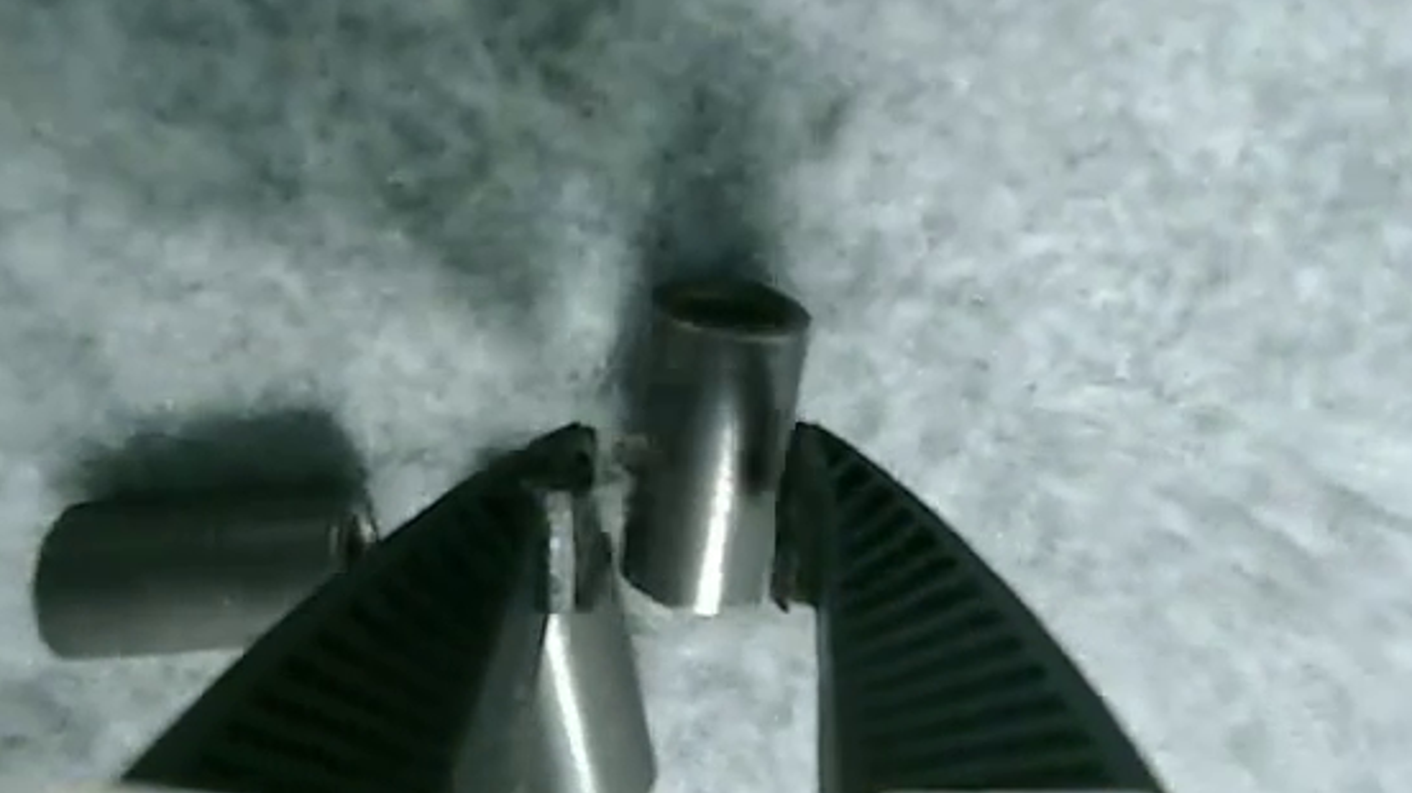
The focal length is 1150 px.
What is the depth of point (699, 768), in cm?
15.3
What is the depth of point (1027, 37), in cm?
12.6
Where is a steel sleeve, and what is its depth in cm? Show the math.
Position in the image: (717, 451)
Endpoints: (682, 609), (731, 282)
Apparent span = √((731 − 682)² + (609 − 282)²) = 331 px
True span ≈ 3.6 cm
Depth = focal length × true span / apparent span = 1150 × 3.6 / 331 = 12.5 cm
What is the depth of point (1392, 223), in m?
0.134
